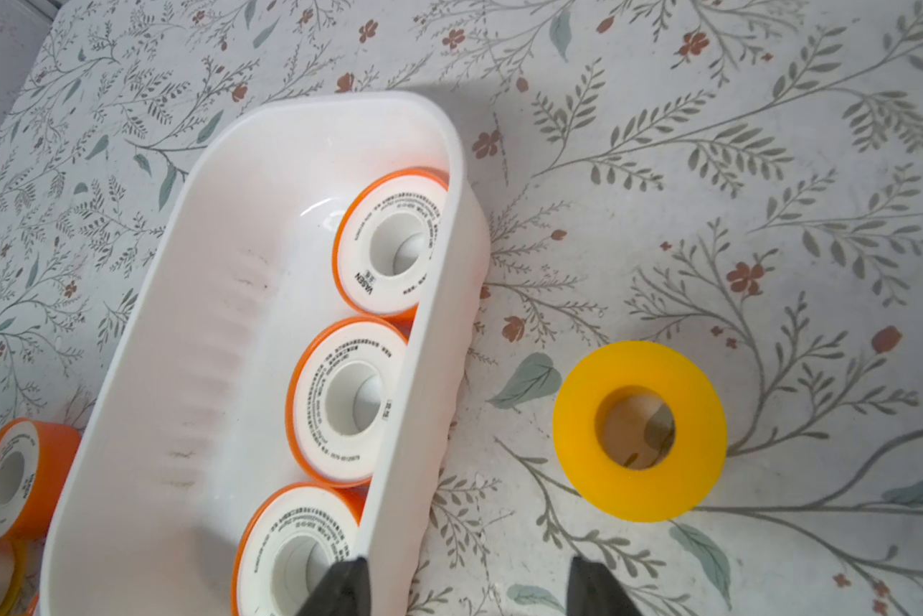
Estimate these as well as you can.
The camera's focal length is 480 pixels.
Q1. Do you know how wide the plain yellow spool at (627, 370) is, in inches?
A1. 2.3 inches

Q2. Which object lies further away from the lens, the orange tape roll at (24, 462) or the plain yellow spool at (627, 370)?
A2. The orange tape roll

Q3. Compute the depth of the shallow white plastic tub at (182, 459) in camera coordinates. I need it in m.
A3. 0.259 meters

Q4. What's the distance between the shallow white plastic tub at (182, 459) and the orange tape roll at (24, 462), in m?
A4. 0.146 meters

